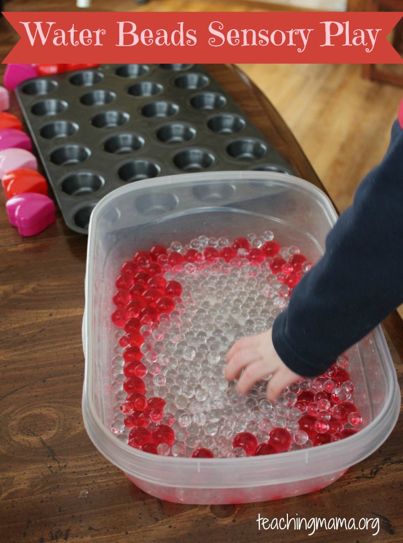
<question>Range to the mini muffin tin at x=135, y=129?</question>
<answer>102.7 cm.</answer>
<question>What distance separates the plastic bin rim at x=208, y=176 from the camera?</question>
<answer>88.5 cm.</answer>
